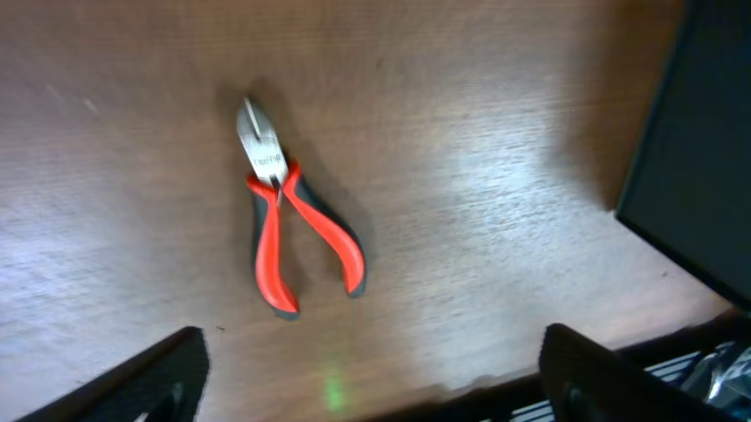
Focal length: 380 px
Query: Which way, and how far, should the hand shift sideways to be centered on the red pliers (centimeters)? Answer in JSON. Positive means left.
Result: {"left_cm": 4}
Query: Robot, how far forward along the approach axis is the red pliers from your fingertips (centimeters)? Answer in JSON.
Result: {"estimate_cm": 7}
